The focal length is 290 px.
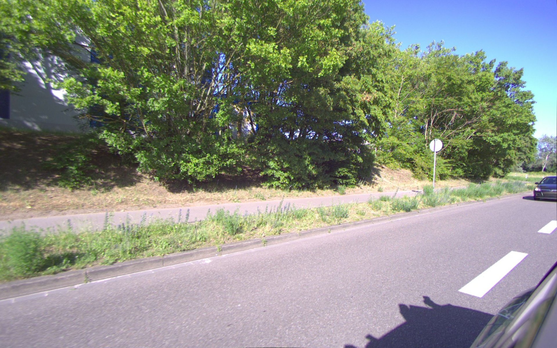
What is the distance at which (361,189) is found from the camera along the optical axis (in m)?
15.8

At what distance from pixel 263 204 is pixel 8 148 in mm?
8585

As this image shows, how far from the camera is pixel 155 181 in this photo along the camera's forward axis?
10.5 meters

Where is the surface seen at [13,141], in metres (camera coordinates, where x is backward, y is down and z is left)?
(-9.88, -0.98, 8.97)

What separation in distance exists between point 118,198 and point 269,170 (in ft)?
19.5

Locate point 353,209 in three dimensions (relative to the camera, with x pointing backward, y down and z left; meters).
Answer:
(-9.60, 1.26, -2.63)

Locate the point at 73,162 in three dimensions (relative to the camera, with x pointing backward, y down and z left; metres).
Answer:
(-9.27, -0.26, 6.48)

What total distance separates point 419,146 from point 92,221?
25517mm

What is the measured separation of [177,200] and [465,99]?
2419 centimetres

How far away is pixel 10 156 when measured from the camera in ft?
30.0

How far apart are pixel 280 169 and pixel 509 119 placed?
22.3 metres

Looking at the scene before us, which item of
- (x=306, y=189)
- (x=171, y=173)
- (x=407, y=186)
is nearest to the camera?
(x=171, y=173)

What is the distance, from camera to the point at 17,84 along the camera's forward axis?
7.02 metres

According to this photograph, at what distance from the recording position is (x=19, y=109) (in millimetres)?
23072

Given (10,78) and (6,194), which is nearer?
(10,78)

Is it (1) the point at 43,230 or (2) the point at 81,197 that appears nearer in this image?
(1) the point at 43,230

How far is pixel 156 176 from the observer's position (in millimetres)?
10826

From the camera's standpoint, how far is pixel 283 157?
12.3 m

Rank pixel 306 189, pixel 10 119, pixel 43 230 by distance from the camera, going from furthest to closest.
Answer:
1. pixel 10 119
2. pixel 306 189
3. pixel 43 230

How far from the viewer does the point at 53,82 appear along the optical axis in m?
6.29

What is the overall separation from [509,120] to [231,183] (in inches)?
969

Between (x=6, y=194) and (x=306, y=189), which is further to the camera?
(x=306, y=189)

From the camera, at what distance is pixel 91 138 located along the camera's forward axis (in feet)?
31.3
